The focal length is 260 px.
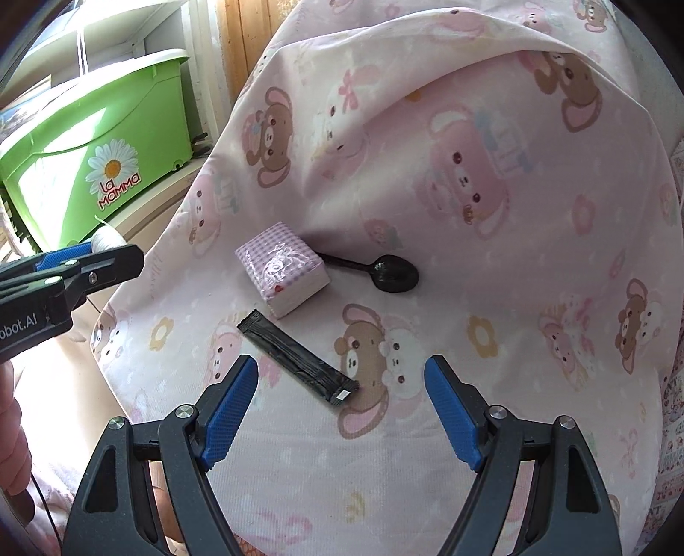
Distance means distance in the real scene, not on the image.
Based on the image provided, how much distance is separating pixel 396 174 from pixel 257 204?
14.3cm

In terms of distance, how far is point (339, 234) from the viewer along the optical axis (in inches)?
8.36

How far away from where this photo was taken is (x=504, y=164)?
117 mm

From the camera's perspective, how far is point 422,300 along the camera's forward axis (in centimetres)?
20.2

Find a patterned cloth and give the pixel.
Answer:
(670, 448)

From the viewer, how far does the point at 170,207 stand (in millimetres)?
417

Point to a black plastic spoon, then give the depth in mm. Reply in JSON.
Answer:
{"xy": [385, 273], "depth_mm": 208}

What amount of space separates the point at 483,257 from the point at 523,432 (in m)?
0.14

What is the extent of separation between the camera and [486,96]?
0.320 ft

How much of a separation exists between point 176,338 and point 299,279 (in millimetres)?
121

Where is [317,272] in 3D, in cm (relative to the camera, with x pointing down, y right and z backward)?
(-1.1, -1.8, -19.4)

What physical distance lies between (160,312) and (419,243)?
0.24 meters

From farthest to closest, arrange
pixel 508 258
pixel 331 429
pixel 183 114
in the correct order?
pixel 183 114, pixel 508 258, pixel 331 429

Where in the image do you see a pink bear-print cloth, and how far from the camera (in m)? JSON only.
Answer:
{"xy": [491, 179], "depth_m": 0.129}

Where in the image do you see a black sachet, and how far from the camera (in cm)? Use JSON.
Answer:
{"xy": [299, 357], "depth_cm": 16.9}

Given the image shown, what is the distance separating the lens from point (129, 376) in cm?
16.1

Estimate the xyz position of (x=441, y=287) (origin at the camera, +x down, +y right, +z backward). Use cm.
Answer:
(-0.1, 8.0, -20.0)

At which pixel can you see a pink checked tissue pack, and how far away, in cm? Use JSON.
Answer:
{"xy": [281, 269], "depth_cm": 19.0}

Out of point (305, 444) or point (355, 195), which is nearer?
point (305, 444)

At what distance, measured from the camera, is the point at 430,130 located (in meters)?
0.13

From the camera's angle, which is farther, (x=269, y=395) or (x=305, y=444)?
(x=269, y=395)

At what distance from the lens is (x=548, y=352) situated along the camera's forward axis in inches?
6.11
